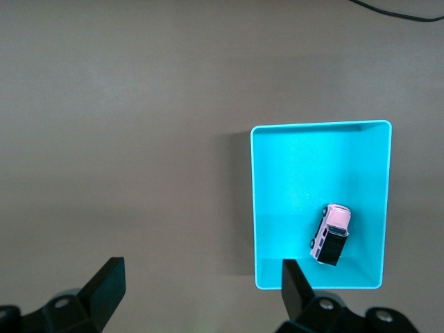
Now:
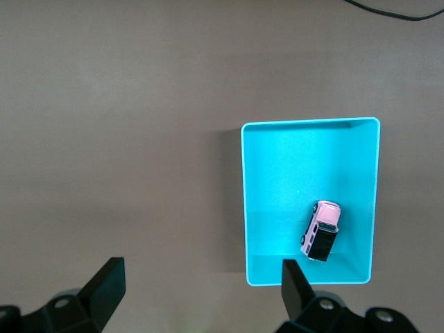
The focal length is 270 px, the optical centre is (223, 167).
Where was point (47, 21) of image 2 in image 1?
[61, 26]
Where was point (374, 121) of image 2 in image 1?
[386, 123]
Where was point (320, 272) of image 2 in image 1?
[330, 276]
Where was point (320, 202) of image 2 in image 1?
[329, 205]
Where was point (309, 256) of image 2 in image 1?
[318, 260]
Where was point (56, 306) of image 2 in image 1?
on the gripper
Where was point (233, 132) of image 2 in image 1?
[242, 135]
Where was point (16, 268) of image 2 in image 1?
[28, 268]
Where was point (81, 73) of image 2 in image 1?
[93, 77]
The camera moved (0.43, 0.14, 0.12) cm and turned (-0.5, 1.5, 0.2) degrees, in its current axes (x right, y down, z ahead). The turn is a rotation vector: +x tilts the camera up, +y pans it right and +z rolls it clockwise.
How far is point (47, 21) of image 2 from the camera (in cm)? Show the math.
Same point in image 1: (61, 26)
Lens distortion: small
Corrected for the turn = (61, 26) rotated by (0.5, -1.5, -0.2) degrees = (50, 21)
Disparity in x = 50 - 47 = 3 px, too small to triangulate
Estimated depth: about 54.0 cm
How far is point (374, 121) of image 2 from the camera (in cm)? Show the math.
Same point in image 1: (386, 123)
Lens distortion: small
Corrected for the turn = (386, 123) rotated by (0.5, -1.5, -0.2) degrees = (377, 121)
Disparity in x = 377 - 374 = 3 px, too small to triangulate
Estimated depth: about 45.9 cm
